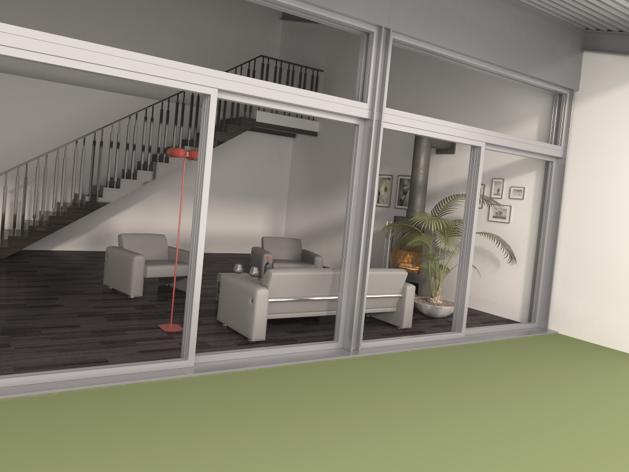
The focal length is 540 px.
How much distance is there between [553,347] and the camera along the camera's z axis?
6.15m

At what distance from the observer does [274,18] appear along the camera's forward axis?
42.9ft

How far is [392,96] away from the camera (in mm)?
9751

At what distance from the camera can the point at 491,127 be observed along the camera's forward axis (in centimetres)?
795

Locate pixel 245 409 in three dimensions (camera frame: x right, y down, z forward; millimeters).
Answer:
(-464, 1301, 3651)

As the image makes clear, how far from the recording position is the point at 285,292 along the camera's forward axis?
5.39 m

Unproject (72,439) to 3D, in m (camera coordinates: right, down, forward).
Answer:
(-1.34, 1.24, 3.02)

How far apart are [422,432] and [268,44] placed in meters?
11.1

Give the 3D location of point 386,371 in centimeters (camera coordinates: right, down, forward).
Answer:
(62, 136, 473)

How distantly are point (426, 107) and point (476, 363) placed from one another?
5.00m

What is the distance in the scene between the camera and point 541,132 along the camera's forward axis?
23.9 ft

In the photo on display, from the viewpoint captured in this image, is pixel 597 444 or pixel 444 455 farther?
pixel 597 444

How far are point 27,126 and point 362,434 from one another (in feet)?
28.0

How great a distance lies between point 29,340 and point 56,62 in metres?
2.46

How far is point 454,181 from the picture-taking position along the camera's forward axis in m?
8.47

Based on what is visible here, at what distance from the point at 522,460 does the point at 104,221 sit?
8884 millimetres

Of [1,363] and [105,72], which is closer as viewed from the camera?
[105,72]

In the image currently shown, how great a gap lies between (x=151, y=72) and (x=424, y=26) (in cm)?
276

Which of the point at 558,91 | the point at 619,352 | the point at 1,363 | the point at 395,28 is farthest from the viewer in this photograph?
the point at 558,91

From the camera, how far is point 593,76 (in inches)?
265

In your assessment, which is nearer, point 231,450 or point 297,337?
point 231,450

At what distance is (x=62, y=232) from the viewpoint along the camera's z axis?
32.6ft

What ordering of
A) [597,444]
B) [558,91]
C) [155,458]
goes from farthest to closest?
[558,91] > [597,444] > [155,458]
